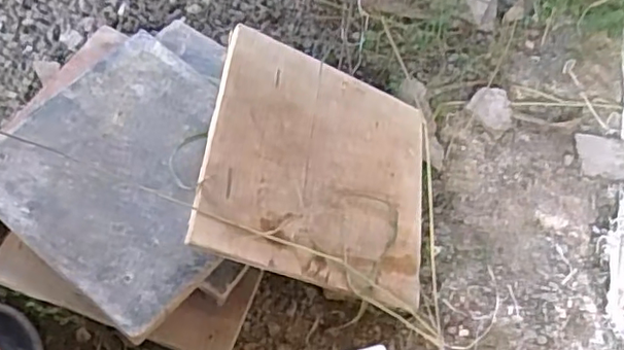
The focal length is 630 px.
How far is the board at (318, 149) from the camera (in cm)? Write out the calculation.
Edge pixels: (206, 138), (421, 194)
Physical span ≈ 23.0 cm
Span in the image = √((421 - 206)² + (194 - 138)²) = 222 px
Depth = focal length · physical span / span in the image = 630 · 23.0 / 222 = 65.3 cm
